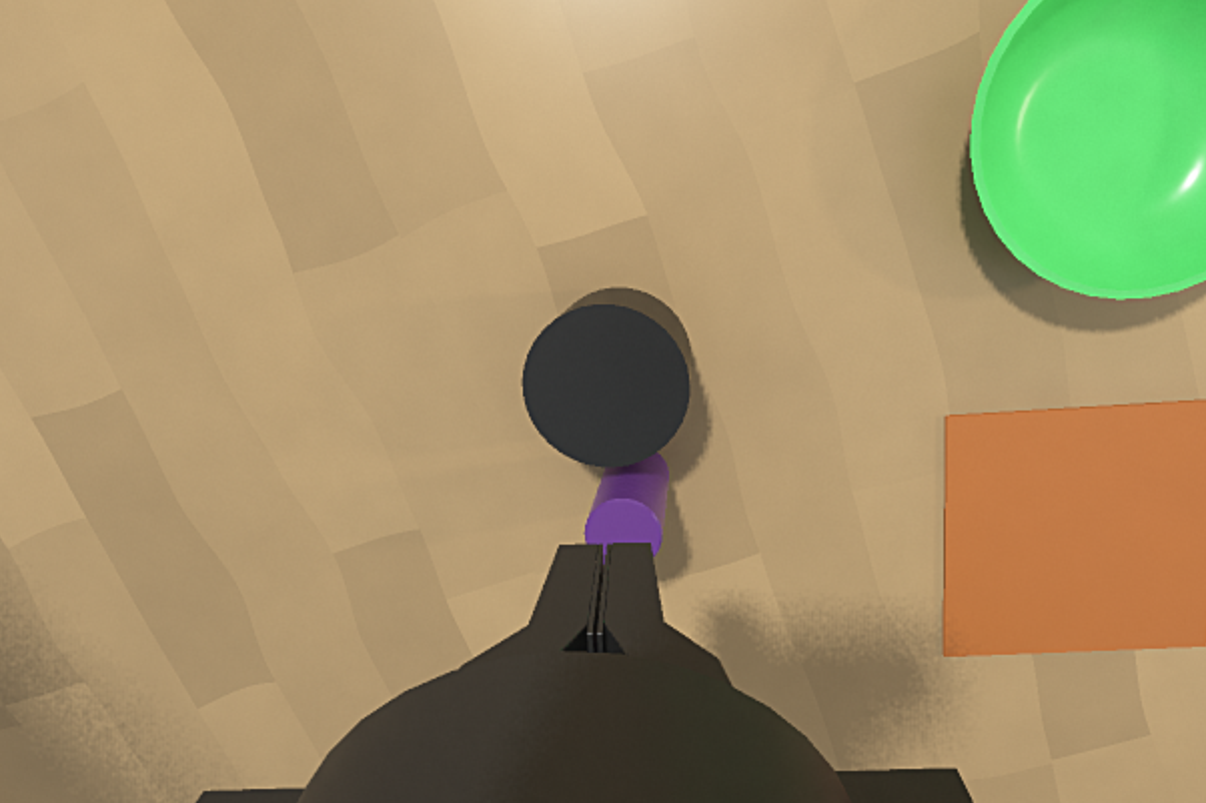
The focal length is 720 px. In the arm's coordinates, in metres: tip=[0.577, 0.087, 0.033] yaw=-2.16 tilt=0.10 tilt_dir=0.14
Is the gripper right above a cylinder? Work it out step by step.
Cylinder: pixel (610, 377)
Where the gripper would land: (650, 413)
Error right in the picture: about -0.013 m
Error up in the picture: about 0.013 m
Picture right, in the arm's axes = (cos(yaw), sin(yaw)) = (cos(-2.16), sin(-2.16)) = (-0.556, -0.831)
Picture up, in the arm's axes = (-sin(yaw), cos(yaw)) = (0.831, -0.556)
Move = error right * picture right + error up * picture up = -0.013 * (-0.556, -0.831) + 0.013 * (0.831, -0.556) = (0.018, 0.004) m
New position = tip + move = (0.577, 0.087) + (0.018, 0.004) = (0.595, 0.091) m
Distance to move = sqrt(0.018^2 + 0.004^2) = 0.018 m
Lined up (within 0.02 m)? 0.018 < 0.02, so yes
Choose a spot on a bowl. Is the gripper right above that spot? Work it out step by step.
Bowl: pixel (1152, 115)
Where the gripper would land: (650, 413)
Error right in the picture: about 0.178 m
Error up in the picture: about 0.096 m
Picture right, in the arm's axes = (cos(yaw), sin(yaw)) = (cos(-2.16), sin(-2.16)) = (-0.556, -0.831)
Picture up, in the arm's axes = (-sin(yaw), cos(yaw)) = (0.831, -0.556)
Move = error right * picture right + error up * picture up = 0.178 * (-0.556, -0.831) + 0.096 * (0.831, -0.556) = (-0.019, -0.201) m
New position = tip + move = (0.577, 0.087) + (-0.019, -0.201) = (0.558, -0.114) m
Distance to move = sqrt((-0.019)^2 + (-0.201)^2) = 0.202 m
Lined up (within 0.02 m)? 0.202 >= 0.02, so no
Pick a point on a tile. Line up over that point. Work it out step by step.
Tile: pixel (1082, 527)
Where the gripper would land: (650, 413)
Error right in the picture: about 0.173 m
Error up in the picture: about -0.063 m
Picture right, in the arm's axes = (cos(yaw), sin(yaw)) = (cos(-2.16), sin(-2.16)) = (-0.556, -0.831)
Picture up, in the arm's axes = (-sin(yaw), cos(yaw)) = (0.831, -0.556)
Move = error right * picture right + error up * picture up = 0.173 * (-0.556, -0.831) + (-0.063) * (0.831, -0.556) = (-0.149, -0.109) m
New position = tip + move = (0.577, 0.087) + (-0.149, -0.109) = (0.428, -0.022) m
Distance to move = sqrt((-0.149)^2 + (-0.109)^2) = 0.185 m
Lined up already (within 0.02 m)? 0.185 >= 0.02, so no
